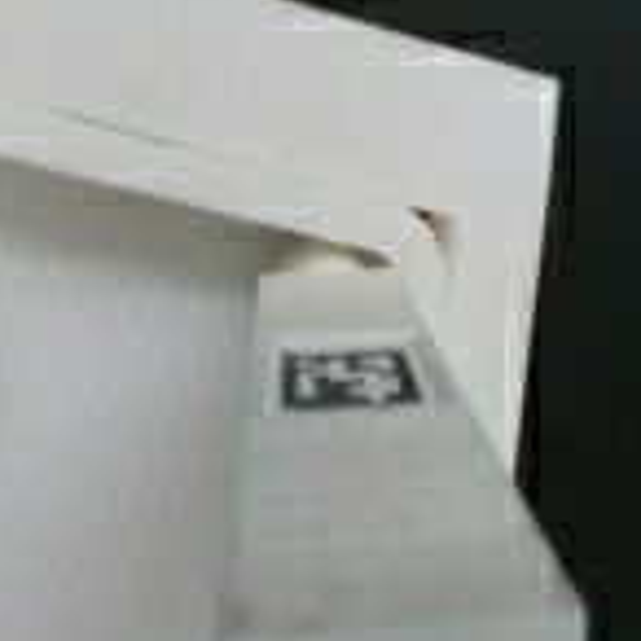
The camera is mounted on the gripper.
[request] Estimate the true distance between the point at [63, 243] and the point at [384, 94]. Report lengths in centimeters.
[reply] My estimate is 8.3 centimetres.
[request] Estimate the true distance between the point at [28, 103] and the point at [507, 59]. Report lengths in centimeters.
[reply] My estimate is 11.8 centimetres.
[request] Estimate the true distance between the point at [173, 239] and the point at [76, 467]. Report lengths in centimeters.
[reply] My estimate is 4.3 centimetres.
